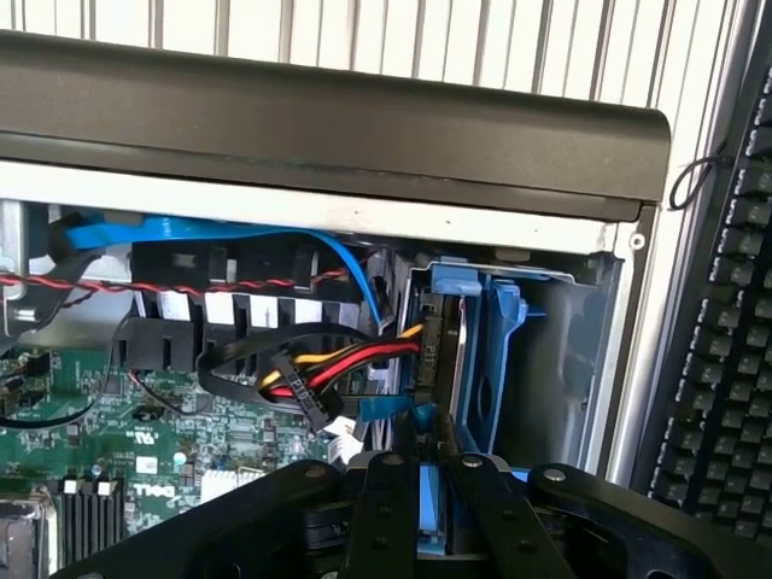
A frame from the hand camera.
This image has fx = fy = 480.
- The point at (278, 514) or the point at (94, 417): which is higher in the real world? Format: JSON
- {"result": "point at (278, 514)"}
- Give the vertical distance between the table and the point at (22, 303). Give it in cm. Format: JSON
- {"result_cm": 16.9}
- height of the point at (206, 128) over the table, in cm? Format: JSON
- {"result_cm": 17.9}
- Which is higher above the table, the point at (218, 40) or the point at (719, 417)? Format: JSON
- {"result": "point at (719, 417)"}
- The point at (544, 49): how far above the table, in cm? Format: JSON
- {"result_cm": 0.0}
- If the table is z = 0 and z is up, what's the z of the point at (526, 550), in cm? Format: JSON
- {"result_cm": 26.1}
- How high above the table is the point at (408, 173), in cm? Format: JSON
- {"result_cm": 17.8}
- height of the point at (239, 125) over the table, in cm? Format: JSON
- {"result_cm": 17.9}
